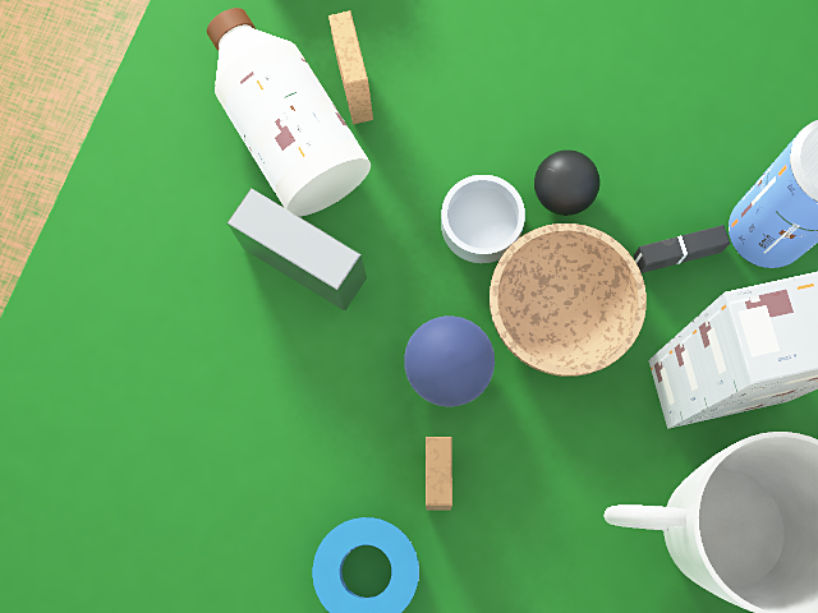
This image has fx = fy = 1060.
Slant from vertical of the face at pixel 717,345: 0 degrees
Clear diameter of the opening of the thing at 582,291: 9 centimeters
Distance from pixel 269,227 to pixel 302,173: 4 centimeters
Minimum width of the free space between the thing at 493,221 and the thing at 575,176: 1 centimeter
